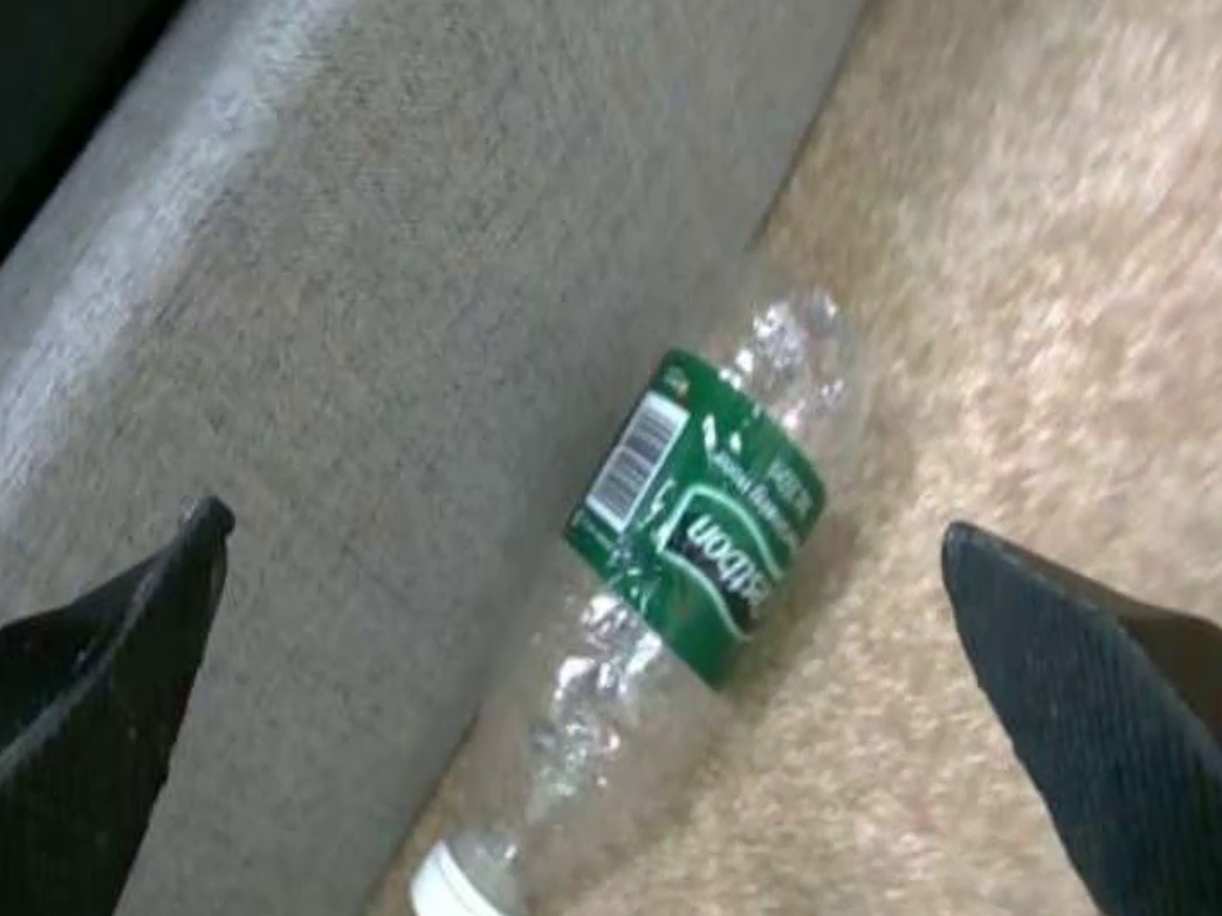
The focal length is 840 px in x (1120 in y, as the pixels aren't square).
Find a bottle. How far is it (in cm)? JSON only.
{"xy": [727, 463], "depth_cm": 22.7}
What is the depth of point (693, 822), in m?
0.255
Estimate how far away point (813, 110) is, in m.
0.326
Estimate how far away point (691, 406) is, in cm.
23.2
